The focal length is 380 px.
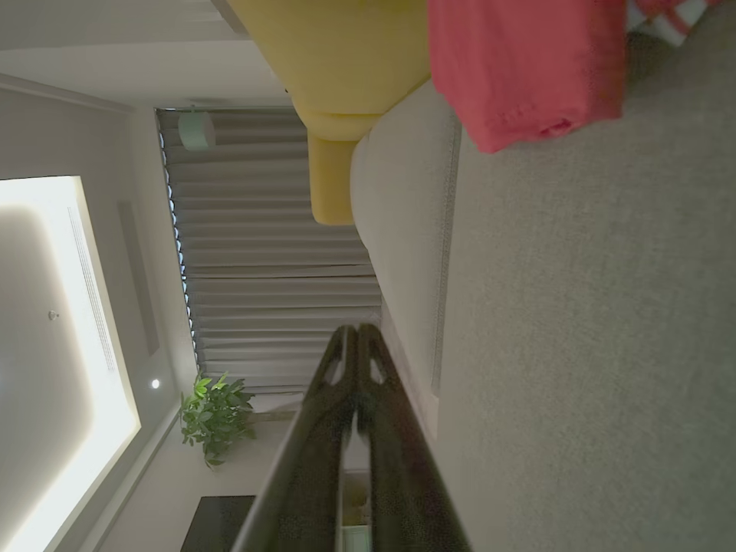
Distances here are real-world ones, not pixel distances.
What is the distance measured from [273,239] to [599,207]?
3707 millimetres

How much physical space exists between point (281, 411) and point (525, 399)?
367.8cm

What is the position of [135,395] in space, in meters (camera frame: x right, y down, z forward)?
(-2.123, 1.091, 3.262)

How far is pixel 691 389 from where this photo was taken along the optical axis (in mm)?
122

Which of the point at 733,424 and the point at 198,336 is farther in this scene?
the point at 198,336

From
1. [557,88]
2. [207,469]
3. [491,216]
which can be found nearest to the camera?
[557,88]

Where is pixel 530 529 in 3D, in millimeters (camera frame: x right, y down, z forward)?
(95, 147, 208)

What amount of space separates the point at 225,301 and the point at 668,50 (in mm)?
4059

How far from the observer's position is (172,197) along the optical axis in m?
3.53

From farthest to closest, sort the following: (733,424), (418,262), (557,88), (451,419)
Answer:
(418,262), (451,419), (557,88), (733,424)

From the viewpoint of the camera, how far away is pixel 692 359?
0.12 meters

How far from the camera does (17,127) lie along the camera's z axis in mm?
2118

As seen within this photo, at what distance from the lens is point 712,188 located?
0.392 ft

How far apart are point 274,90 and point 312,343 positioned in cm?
245.2

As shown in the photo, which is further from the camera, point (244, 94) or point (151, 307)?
point (151, 307)

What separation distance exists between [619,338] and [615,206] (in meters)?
0.05

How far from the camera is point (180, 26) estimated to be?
153.8 centimetres

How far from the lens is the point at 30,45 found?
1505 mm

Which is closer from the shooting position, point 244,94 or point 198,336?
point 244,94

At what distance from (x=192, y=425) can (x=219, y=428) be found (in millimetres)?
285

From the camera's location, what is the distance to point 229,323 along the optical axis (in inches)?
154.61

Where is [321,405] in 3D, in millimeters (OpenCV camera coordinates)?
(-9, 26, 74)

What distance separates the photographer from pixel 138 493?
9.228 feet
